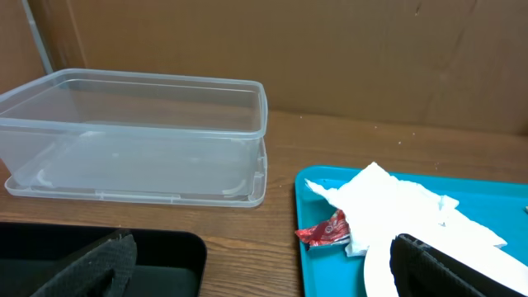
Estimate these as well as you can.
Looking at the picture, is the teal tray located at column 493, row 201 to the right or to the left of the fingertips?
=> right
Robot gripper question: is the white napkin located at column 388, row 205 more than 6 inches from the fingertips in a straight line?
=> Yes
